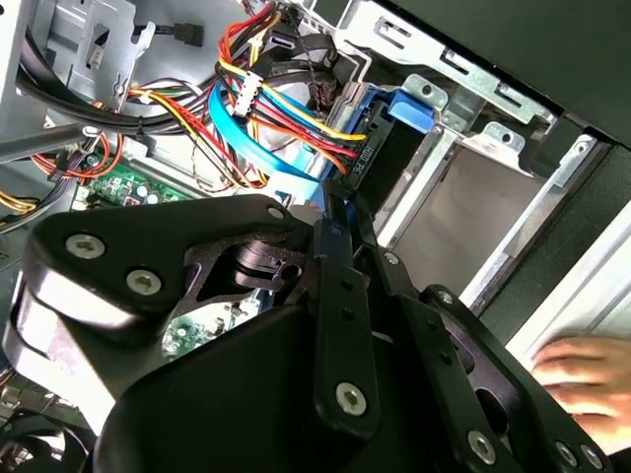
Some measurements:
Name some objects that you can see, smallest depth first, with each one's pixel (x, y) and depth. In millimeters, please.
1. white cable connector: [251, 86], 133 mm
2. blue plastic drive bracket: [403, 107], 141 mm
3. blue ribbon cable: [225, 124], 148 mm
4. white cable connector: [256, 40], 203 mm
5. black cable connector: [284, 34], 208 mm
6. black cable: [278, 68], 218 mm
7. black cable: [281, 80], 219 mm
8. black cable: [311, 42], 221 mm
9. black cable connector: [62, 162], 256 mm
10. black cable: [161, 30], 268 mm
11. black cable connector: [191, 34], 272 mm
12. green circuit board: [123, 185], 301 mm
13. green circuit board: [183, 335], 351 mm

